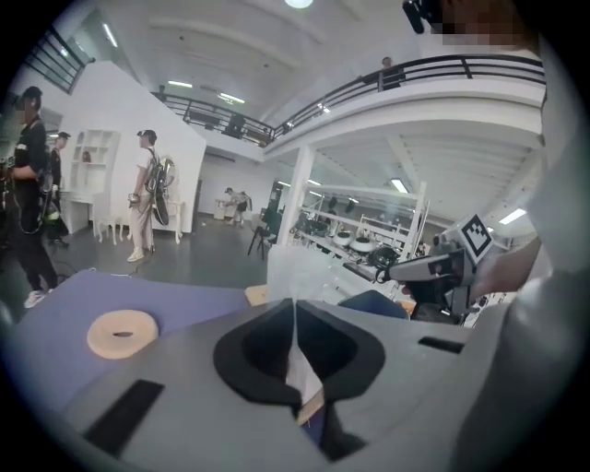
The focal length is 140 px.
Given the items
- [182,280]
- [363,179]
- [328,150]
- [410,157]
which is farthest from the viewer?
[363,179]

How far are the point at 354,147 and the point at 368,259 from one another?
2272mm

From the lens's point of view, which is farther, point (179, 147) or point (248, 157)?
point (248, 157)

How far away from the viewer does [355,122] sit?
1.504 m

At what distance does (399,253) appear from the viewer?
52.83 inches

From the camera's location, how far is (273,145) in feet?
11.533

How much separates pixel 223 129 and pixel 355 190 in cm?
465.3

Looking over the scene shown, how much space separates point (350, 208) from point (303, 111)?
282.7 centimetres

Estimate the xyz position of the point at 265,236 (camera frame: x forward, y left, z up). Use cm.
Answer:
(264.0, 51.8, -7.6)

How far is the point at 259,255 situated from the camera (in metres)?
2.796

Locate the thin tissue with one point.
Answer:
(299, 367)

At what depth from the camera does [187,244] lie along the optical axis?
2.261 metres

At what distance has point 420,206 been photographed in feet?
3.293

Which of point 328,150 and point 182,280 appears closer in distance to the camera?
point 182,280

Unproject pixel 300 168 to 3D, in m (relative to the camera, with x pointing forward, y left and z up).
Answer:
(2.492, -0.136, 1.221)

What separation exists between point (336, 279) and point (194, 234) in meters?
3.098

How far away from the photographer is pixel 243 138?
403.1 centimetres

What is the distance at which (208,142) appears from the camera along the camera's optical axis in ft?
10.593
